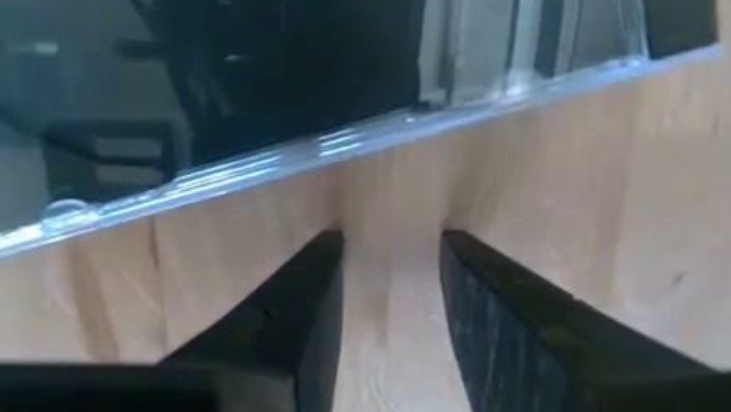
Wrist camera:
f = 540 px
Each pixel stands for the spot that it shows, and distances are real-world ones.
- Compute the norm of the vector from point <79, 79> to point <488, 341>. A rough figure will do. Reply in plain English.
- Around 77mm.
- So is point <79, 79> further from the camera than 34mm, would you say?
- yes
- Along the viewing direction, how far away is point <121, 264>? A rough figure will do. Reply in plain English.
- Somewhere near 96mm.
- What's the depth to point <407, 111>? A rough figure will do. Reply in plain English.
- 92mm, roughly.
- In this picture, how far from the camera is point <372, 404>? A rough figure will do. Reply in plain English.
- Roughly 111mm from the viewpoint.
